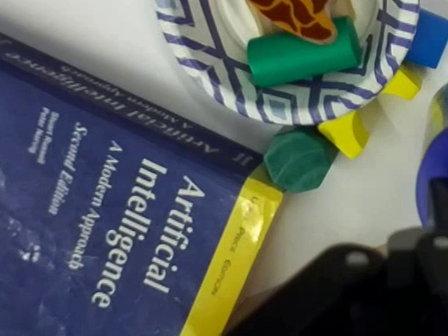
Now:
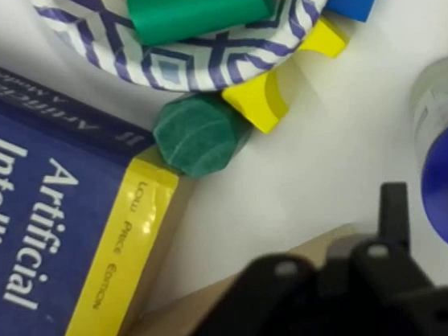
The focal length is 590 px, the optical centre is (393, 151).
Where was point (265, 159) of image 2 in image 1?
[350, 180]
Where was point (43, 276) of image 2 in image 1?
[174, 267]
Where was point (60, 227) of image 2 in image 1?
[189, 229]
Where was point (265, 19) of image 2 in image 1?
[354, 67]
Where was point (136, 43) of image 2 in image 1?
[251, 84]
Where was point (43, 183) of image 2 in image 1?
[177, 194]
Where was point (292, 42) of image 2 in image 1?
[376, 88]
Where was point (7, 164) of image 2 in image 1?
[151, 179]
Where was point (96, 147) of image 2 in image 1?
[219, 167]
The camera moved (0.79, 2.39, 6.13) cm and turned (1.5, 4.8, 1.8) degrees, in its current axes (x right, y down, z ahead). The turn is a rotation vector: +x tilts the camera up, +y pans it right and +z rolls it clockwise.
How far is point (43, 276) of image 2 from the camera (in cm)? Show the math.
Match in image 1: (174, 267)
Lens distortion: small
Without the rotation = (174, 267) rotated by (-1.5, -4.8, -1.8) degrees = (119, 296)
Parallax in x = 119 - 43 = 76 px
Pixels from centre = 119 - 393 = -274 px
Depth = (focal length · move right - pixels from centre · move ahead) / parallax = (590 · 0.79 - (-274) · 6.13) / 76 = (466.1 - (-1679.62)) / 76 = 2145.72 / 76 = 28.2 cm
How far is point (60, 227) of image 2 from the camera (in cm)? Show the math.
Match in image 1: (189, 229)
Lens distortion: small
Without the rotation = (189, 229) rotated by (-1.5, -4.8, -1.8) degrees = (134, 255)
Parallax in x = 134 - 60 = 74 px
Pixels from centre = 134 - 393 = -259 px
Depth = (focal length · move right - pixels from centre · move ahead) / parallax = (590 · 0.79 - (-259) · 6.13) / 74 = (466.1 - (-1587.67)) / 74 = 2053.77 / 74 = 27.8 cm
